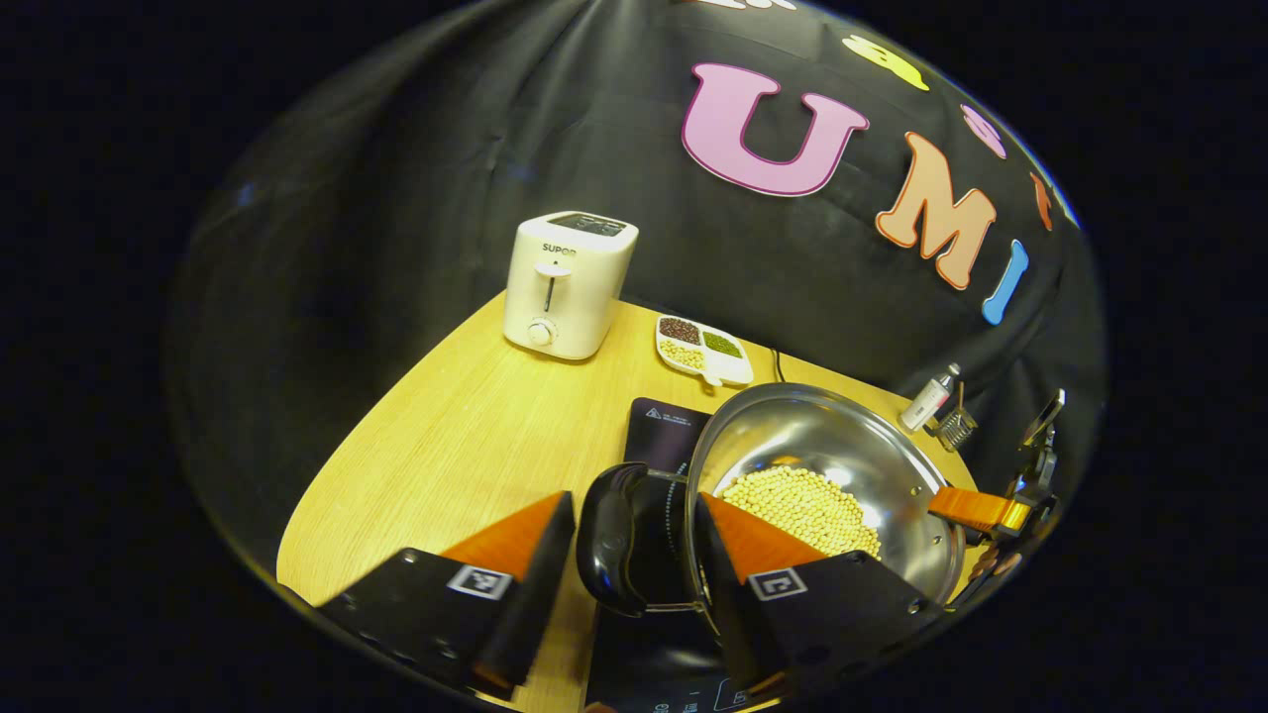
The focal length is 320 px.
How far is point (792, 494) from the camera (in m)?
0.20
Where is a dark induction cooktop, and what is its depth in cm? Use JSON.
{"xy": [666, 434], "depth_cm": 24.3}
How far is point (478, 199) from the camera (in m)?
0.43
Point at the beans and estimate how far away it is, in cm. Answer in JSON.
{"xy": [800, 507], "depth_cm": 19.4}
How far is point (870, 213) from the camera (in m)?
0.37
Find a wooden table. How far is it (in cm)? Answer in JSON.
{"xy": [467, 436], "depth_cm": 22.0}
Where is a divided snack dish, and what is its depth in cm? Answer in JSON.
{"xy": [704, 350], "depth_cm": 47.1}
